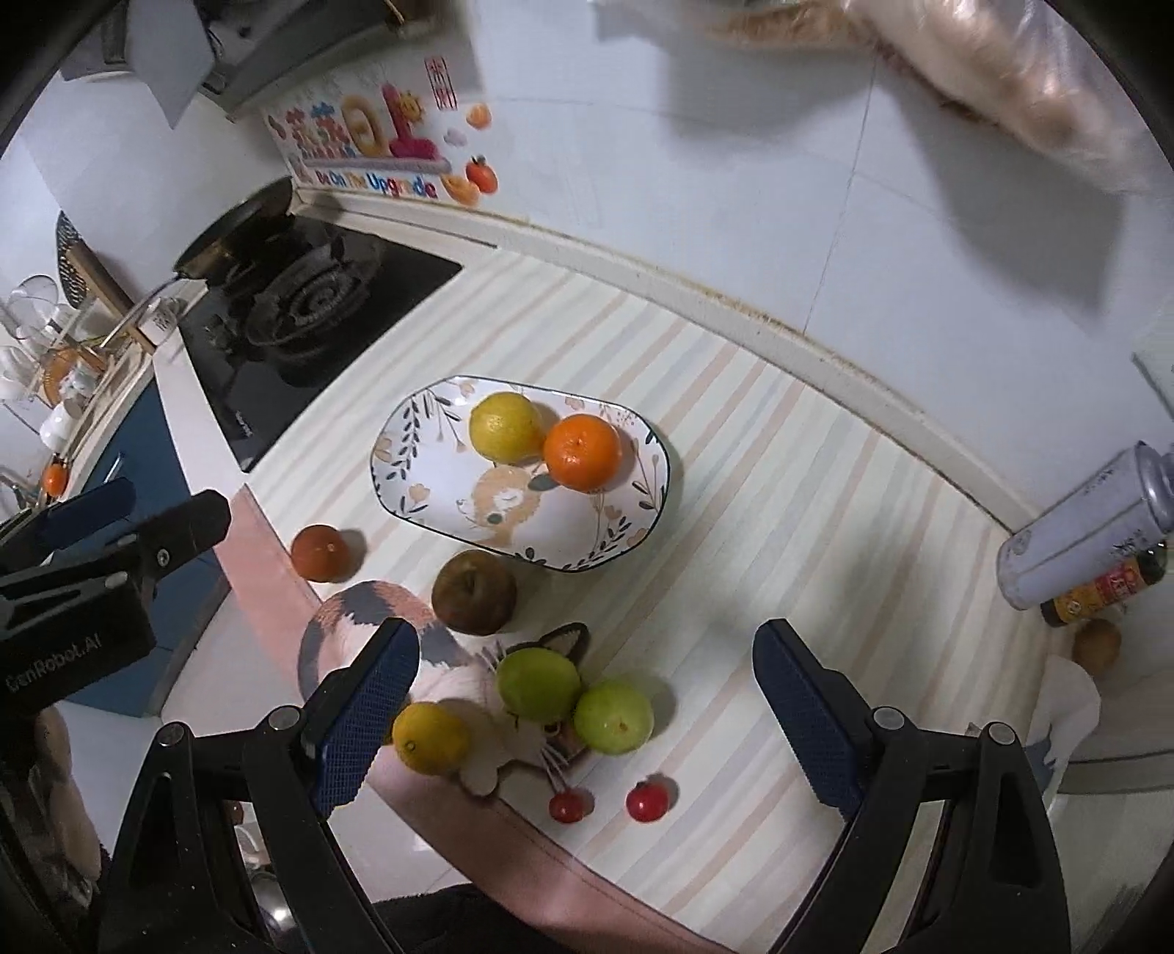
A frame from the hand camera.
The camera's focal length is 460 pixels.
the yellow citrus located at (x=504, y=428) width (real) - 67 millimeters.
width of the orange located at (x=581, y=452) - 62 millimeters.
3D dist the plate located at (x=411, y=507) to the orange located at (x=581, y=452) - 163 millimeters.
